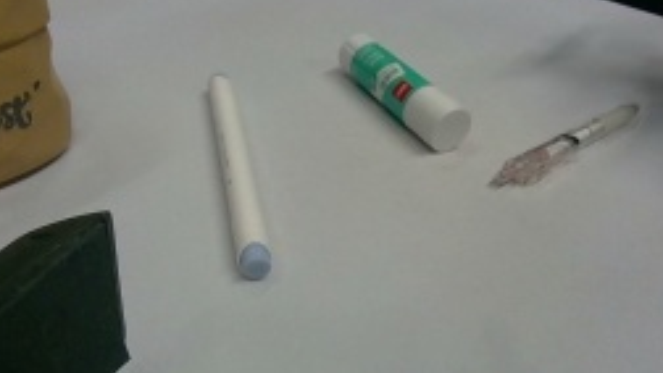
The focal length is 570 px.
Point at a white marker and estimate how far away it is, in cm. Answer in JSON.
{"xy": [248, 229], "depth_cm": 21.3}
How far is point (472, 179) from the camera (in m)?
0.281
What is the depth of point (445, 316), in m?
0.208
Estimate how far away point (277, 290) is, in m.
0.206
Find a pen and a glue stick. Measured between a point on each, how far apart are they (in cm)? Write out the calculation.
Pen: at (527, 166), depth: about 28.9 cm
Glue stick: at (427, 111), depth: about 28.8 cm
Gap in the image plane: about 5.8 cm
Depth gap = 28.9 - 28.8 = 0.1 cm
Total distance = sqrt(gap in the image plane^2 + depth gap^2) = sqrt(5.8^2 + 0.1^2) = 5.8 cm
